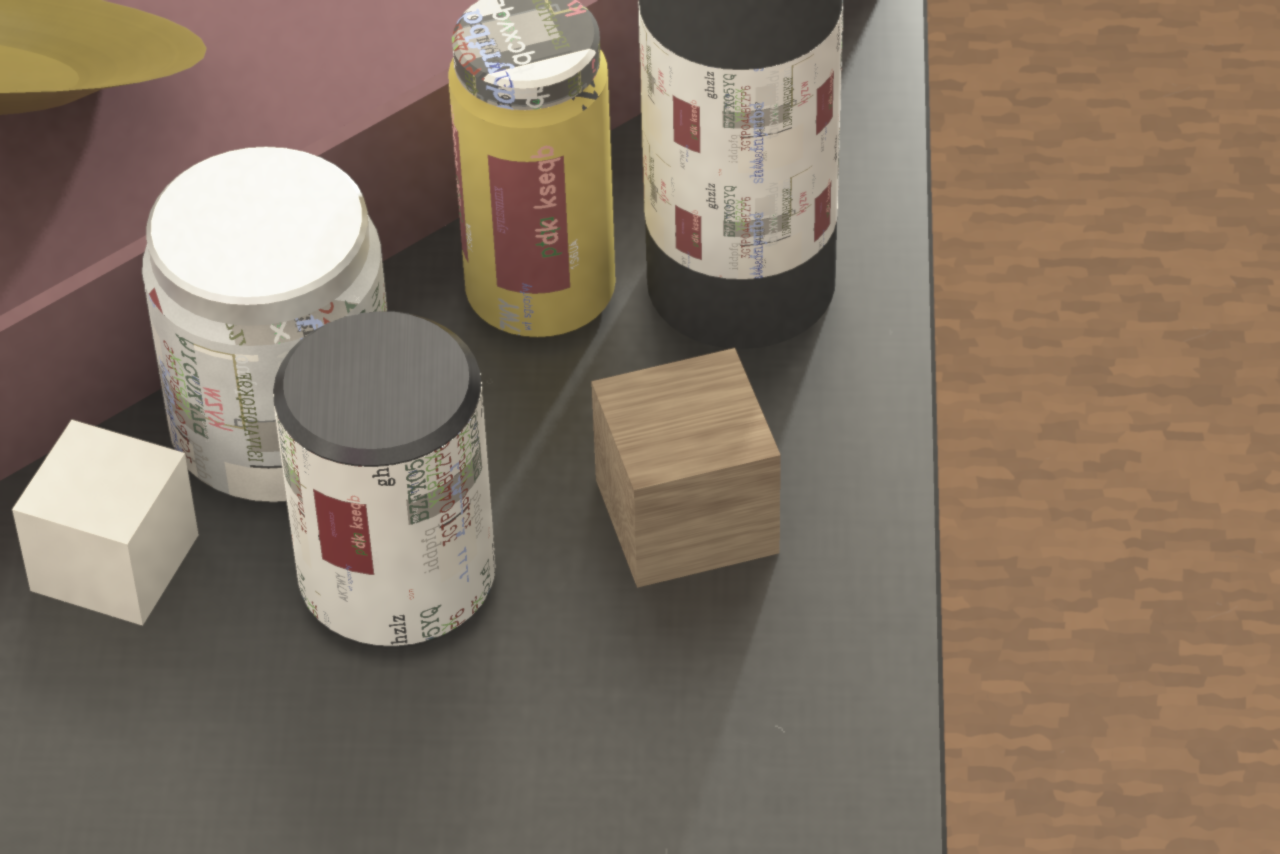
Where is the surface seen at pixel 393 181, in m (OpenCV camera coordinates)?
(-0.098, -0.098, 1.511)

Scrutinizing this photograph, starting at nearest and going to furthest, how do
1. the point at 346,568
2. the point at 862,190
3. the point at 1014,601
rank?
1. the point at 346,568
2. the point at 862,190
3. the point at 1014,601

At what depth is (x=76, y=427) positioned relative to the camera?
1416 mm

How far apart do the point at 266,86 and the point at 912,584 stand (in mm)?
377

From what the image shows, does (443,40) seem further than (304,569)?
Yes

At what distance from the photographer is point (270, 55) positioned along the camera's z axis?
161.5 centimetres

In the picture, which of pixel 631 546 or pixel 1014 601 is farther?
pixel 1014 601

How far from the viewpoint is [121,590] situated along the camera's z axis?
1.401 metres

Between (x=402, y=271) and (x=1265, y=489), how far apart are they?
1.252 m

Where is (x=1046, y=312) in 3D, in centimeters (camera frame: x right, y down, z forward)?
(29.8, -8.4, 277.8)

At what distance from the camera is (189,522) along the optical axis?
56.29 inches

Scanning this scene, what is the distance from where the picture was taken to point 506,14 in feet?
4.679

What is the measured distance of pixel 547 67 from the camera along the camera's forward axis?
140.6 centimetres

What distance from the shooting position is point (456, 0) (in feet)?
5.368

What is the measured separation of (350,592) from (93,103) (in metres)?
0.320

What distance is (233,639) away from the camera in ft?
4.619

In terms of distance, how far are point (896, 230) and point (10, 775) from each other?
42.7 centimetres
